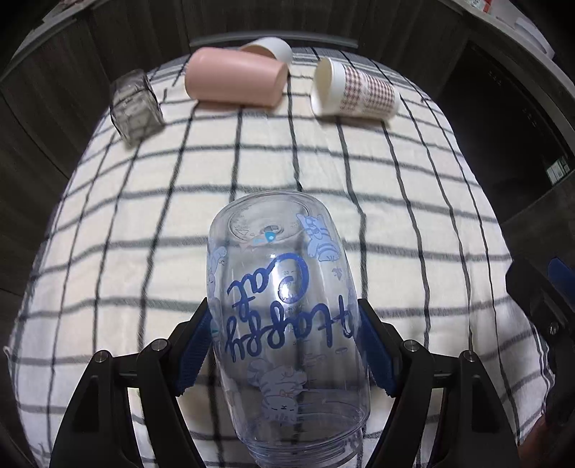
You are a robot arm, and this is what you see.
Q: Checking: how far is the point at x=311, y=216 from my camera right now?
A: I'd say 9.0 centimeters.
Q: From this vantage point, how far off is the point at x=389, y=269?
A: Around 16.5 centimeters.
Q: Estimate, in the real 3D scene, the distance from the point at x=317, y=346 to the point at x=460, y=216.
A: I get 23.5 centimeters.
Q: Estimate the camera's range to the point at x=321, y=318.
A: About 7.0 centimeters from the camera.
Q: Which is at less depth: the point at x=460, y=216 or the point at x=317, y=346?
A: The point at x=317, y=346 is closer to the camera.
Q: Where along the depth axis is the point at x=380, y=166, counting from the camera?
A: Roughly 20.5 centimeters from the viewpoint.
